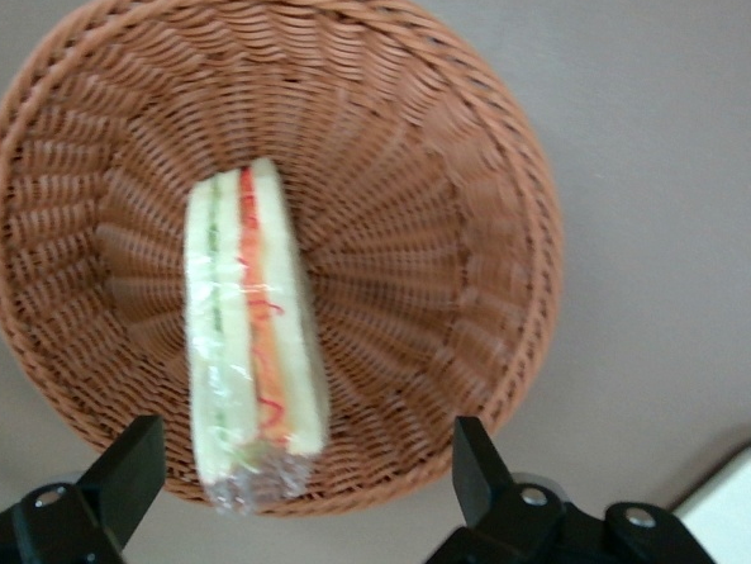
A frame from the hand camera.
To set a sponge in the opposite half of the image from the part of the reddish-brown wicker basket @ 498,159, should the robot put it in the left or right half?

left

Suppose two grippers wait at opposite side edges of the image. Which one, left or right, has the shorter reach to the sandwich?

left

